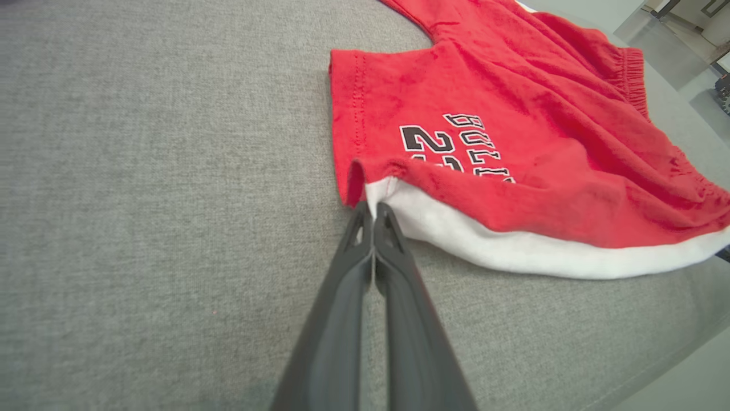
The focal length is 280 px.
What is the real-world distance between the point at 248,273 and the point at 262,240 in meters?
0.013

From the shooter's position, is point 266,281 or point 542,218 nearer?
point 266,281

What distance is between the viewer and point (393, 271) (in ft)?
0.237

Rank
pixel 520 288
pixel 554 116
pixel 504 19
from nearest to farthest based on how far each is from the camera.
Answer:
pixel 520 288, pixel 554 116, pixel 504 19

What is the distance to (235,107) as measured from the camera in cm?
12.6

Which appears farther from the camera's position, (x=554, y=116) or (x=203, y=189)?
(x=554, y=116)

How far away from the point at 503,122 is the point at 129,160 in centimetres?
20.1

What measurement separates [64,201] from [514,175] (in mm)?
199

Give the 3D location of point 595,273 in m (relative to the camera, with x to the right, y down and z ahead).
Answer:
(0.132, 0.045, 0.154)

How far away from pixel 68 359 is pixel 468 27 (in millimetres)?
279

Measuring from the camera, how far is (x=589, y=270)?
153 millimetres

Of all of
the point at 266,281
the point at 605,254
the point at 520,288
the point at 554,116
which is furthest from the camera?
the point at 554,116

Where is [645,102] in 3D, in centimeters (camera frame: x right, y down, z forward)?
(23.1, -7.7, 21.6)

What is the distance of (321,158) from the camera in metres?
0.128

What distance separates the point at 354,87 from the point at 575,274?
0.519ft

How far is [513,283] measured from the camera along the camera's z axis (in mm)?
134

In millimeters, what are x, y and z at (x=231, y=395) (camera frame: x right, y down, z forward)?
(-43, 64, 86)

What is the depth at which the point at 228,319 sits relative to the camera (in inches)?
3.66

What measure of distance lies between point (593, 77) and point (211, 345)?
30.0 centimetres

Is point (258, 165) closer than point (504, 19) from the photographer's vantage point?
Yes

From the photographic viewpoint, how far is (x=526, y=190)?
133 millimetres

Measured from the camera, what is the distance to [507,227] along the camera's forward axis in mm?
126

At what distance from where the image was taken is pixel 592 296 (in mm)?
149
